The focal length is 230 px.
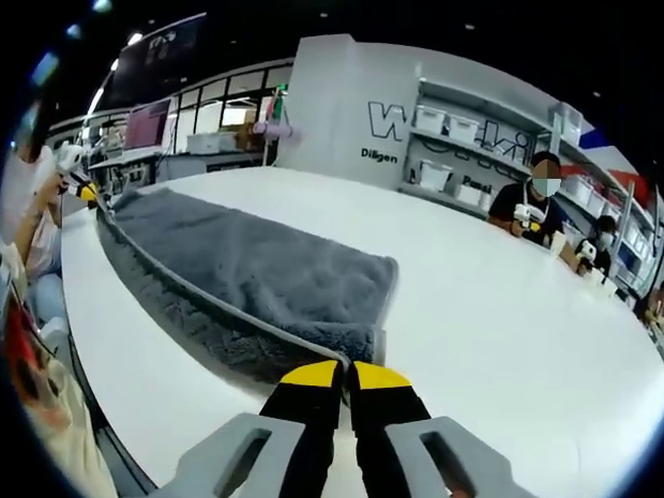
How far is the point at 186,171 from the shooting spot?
7.146 feet

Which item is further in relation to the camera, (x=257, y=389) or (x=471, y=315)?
(x=471, y=315)

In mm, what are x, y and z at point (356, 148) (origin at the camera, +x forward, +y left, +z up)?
(2652, -294, 1273)

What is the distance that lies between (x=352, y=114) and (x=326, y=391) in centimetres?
298.8

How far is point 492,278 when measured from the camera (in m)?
0.35

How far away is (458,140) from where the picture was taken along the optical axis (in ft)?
5.46

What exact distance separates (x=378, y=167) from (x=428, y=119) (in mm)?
1006

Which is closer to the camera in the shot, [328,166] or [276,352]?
[276,352]

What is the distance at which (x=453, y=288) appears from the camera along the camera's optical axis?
0.30 metres

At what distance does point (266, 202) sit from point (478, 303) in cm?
50.6

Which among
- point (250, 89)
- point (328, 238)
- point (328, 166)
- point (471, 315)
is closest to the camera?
point (471, 315)

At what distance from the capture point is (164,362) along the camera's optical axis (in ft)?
0.42

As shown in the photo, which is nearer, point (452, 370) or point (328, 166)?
point (452, 370)

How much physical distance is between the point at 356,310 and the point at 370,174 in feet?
8.96

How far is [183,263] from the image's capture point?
9.52 inches

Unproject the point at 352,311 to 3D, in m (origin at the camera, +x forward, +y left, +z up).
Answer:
(0.221, -0.021, -0.062)

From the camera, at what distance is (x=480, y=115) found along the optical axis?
6.244ft

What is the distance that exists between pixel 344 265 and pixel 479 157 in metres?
2.74

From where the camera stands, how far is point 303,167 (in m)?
2.86

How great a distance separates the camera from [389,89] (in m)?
2.23

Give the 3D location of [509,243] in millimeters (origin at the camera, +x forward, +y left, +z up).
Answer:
(658, -660, 29)

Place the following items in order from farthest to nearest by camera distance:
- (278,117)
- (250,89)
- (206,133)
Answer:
(250,89), (278,117), (206,133)

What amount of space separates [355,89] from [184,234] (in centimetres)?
288.1
